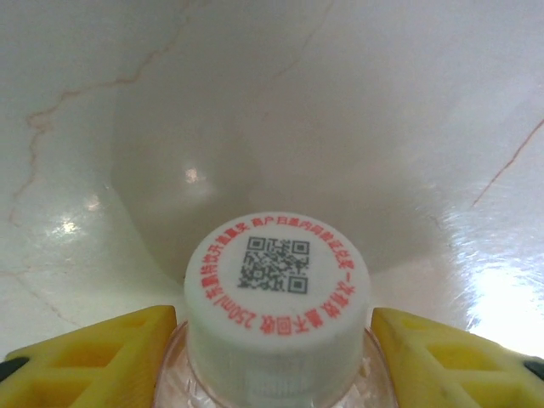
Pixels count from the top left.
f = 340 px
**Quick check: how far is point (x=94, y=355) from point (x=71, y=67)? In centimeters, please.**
About 5.9 cm.

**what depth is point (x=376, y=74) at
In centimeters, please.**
About 6.2 cm.

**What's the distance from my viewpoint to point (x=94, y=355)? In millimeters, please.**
About 72 mm.

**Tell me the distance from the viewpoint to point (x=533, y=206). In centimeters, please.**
About 8.9 cm.

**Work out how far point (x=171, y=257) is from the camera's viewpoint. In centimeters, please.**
About 8.8 cm.

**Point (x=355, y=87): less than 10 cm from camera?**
Yes.

